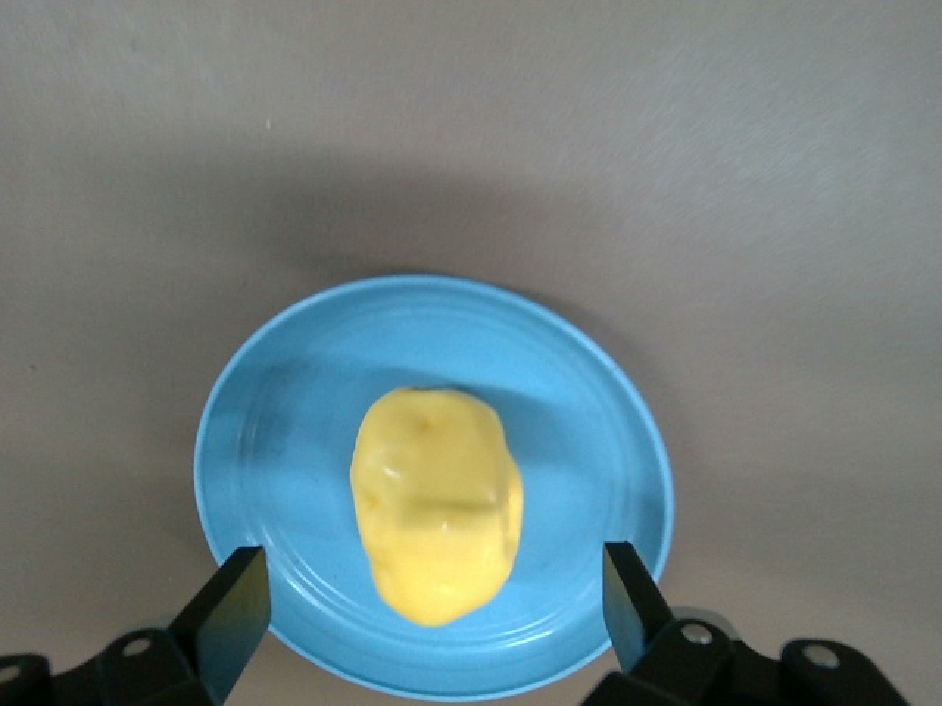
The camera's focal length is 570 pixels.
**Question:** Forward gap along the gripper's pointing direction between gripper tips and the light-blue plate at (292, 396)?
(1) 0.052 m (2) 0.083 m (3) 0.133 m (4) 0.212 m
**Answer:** 2

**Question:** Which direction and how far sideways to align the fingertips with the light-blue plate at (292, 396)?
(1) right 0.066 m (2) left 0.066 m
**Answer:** 2

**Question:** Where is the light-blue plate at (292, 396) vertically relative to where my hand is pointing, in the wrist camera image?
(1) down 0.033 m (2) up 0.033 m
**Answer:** 2

